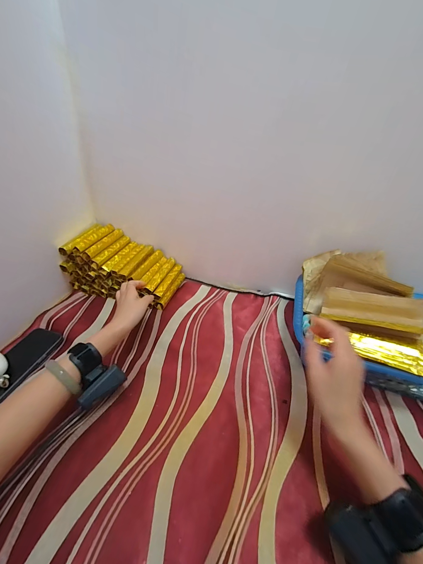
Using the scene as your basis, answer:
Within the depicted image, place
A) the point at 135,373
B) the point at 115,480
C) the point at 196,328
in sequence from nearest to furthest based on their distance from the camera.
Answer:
the point at 115,480 < the point at 135,373 < the point at 196,328

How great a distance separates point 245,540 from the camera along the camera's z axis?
0.263 meters

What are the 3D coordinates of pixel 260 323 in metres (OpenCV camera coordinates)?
(0.110, 0.094, 0.534)

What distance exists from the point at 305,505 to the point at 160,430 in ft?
0.688

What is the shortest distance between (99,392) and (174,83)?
0.983 metres

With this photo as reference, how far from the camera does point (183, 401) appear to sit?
0.392 meters

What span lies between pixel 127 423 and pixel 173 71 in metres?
1.029

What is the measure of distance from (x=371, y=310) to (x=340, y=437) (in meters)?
0.253

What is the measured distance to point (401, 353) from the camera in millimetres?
365

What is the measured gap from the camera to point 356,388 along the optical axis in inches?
11.10

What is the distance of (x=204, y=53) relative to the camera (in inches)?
31.90

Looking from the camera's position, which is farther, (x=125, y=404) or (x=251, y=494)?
(x=125, y=404)

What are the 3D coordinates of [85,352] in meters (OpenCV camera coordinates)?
(-0.189, 0.106, 0.356)

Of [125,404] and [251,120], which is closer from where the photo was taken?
[125,404]

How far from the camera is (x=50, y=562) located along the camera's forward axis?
0.825 feet

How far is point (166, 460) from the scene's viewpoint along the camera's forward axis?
32.6cm

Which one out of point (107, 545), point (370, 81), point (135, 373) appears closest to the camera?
point (107, 545)

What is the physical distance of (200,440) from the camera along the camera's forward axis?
0.348 meters

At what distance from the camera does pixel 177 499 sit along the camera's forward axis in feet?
0.966

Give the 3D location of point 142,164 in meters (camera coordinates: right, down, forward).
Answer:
(-0.253, -0.427, 0.863)

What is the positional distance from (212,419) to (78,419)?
205mm

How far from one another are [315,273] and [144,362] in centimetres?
41.5

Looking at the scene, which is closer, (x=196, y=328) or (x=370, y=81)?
(x=196, y=328)
